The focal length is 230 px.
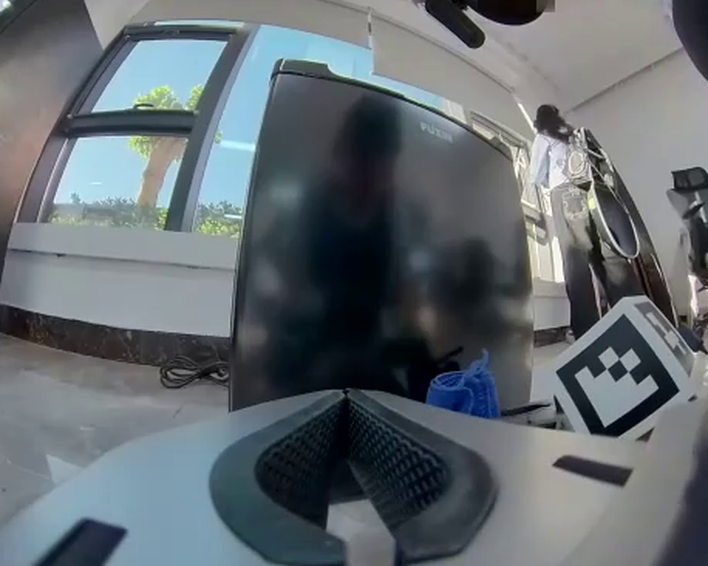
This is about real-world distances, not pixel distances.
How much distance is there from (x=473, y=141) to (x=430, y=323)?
0.278 metres

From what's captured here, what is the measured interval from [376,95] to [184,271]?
65.4 centimetres

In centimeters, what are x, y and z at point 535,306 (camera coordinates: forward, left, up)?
(116.0, -104.5, -14.2)

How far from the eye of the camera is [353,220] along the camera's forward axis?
213 mm

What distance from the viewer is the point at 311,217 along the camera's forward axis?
0.200 m

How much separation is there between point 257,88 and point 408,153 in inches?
55.78

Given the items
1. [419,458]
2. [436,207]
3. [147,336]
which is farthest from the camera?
[147,336]

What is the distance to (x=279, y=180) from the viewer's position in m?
0.193

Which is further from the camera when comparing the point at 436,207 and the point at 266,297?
the point at 436,207

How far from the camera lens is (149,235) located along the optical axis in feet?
1.759

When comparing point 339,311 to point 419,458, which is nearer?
point 419,458

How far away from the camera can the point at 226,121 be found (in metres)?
0.973

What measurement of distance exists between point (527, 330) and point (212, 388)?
2.056 ft

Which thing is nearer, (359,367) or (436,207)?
(359,367)

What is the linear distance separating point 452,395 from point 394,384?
0.177ft

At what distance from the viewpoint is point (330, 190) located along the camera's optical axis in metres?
0.208

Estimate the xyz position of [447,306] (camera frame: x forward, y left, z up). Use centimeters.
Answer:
(24.5, -10.2, -2.6)

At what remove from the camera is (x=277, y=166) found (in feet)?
0.634

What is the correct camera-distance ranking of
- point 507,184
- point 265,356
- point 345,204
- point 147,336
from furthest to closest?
point 147,336
point 507,184
point 345,204
point 265,356

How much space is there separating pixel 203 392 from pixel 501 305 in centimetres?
58.8

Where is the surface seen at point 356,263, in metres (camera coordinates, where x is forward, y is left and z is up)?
(0.211, -0.002, 0.018)

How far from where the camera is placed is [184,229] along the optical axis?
80.7 centimetres

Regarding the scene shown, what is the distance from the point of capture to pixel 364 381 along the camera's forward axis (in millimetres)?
204
